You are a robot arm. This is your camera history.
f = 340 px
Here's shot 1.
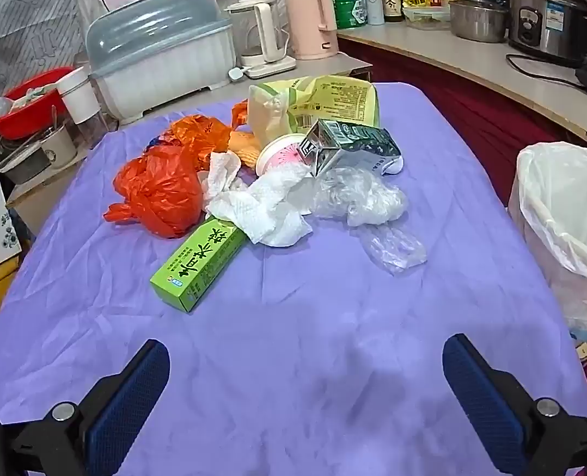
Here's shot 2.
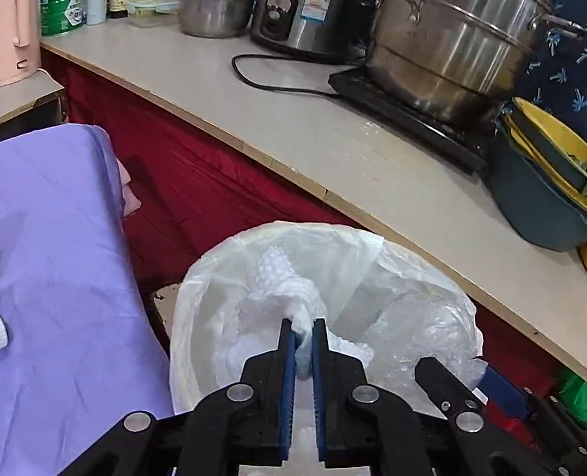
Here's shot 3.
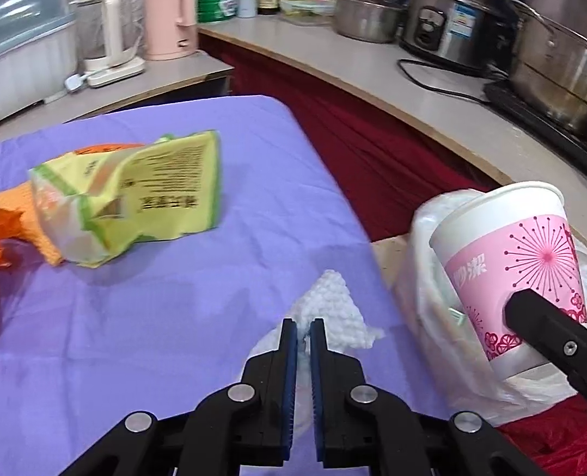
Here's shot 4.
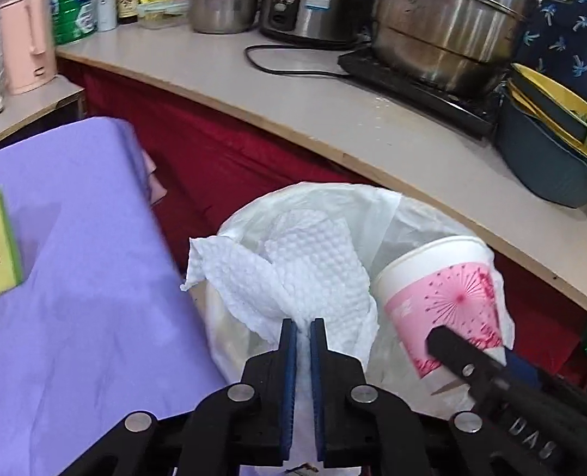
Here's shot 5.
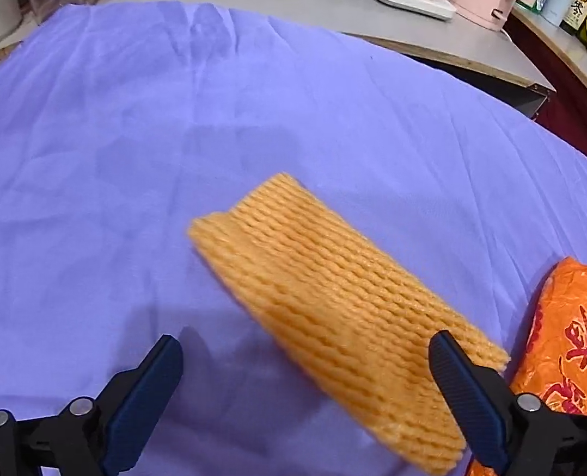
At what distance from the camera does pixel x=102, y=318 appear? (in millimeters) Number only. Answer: 116
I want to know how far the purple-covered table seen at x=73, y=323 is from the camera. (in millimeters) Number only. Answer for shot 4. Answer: 223
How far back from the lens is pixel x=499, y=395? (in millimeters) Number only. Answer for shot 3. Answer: 205
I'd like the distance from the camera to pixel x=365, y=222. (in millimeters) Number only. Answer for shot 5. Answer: 157
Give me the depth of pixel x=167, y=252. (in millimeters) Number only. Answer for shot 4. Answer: 295
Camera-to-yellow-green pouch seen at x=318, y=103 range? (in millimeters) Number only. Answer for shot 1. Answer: 401
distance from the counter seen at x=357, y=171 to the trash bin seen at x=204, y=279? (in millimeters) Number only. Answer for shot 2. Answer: 226
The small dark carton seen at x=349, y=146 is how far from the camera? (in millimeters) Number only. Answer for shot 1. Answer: 311
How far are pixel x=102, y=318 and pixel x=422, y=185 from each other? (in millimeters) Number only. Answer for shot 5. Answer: 171
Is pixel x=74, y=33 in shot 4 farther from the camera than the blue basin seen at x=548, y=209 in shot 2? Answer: Yes.
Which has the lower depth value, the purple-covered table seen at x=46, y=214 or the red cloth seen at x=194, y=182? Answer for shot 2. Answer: purple-covered table
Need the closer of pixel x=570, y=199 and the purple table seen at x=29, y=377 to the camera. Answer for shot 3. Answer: purple table seen at x=29, y=377
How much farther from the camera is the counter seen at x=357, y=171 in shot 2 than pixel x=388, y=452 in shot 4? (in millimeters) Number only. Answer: 328
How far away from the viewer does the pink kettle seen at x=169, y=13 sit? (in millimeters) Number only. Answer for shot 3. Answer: 633
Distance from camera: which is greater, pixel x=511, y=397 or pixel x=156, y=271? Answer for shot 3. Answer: pixel x=156, y=271
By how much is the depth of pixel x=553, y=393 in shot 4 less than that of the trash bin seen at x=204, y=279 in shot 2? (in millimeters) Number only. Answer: 114
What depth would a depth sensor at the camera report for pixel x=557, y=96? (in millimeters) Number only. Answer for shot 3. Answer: 412
